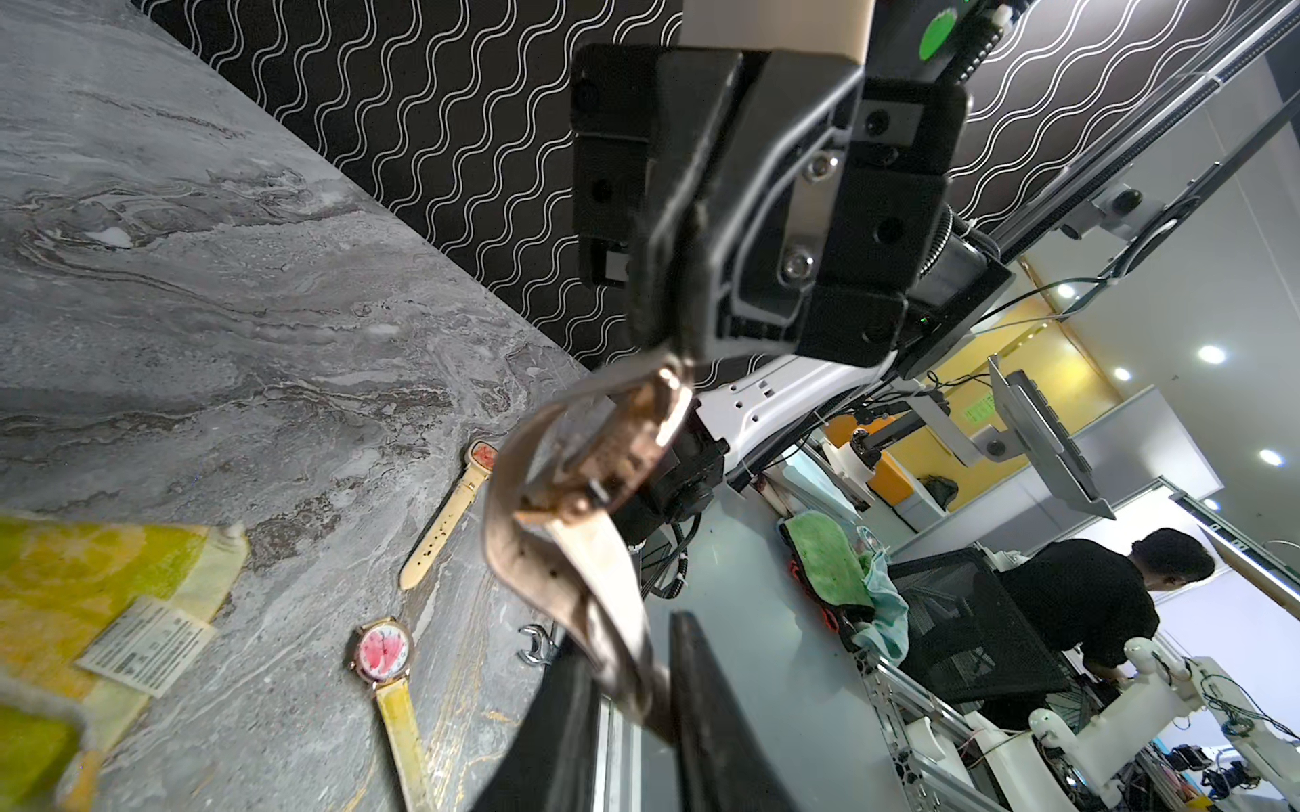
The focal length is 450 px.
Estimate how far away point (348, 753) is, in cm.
23.1
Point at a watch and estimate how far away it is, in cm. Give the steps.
Location: (458, 500)
Endpoints: (408, 589), (488, 444)
Apparent size = √((488 - 408)² + (589 - 444)²) = 166 px
Real size ≈ 14.1 cm
Distance from the camera = focal length · real size / apparent size = 450 · 14.1 / 166 = 38.2 cm
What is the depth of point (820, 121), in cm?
8.8
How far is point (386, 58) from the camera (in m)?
0.57
